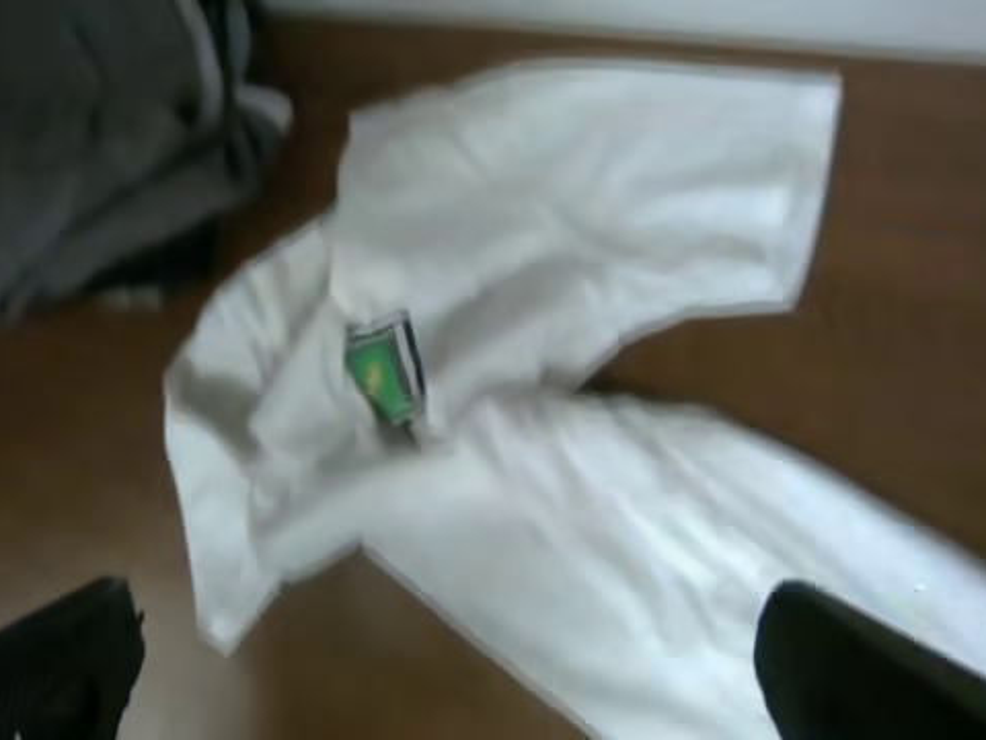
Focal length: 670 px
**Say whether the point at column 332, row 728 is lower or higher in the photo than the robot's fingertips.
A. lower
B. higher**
A

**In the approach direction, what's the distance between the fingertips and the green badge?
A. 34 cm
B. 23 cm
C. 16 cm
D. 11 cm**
A

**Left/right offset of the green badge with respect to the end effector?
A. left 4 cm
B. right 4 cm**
A

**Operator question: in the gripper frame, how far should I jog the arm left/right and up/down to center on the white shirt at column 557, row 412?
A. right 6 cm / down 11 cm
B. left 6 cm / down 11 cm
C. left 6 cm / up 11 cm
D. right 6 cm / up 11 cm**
A

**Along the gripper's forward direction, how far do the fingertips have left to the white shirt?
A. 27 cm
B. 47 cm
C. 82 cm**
A

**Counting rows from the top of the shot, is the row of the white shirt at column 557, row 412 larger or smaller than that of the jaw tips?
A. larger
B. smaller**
B

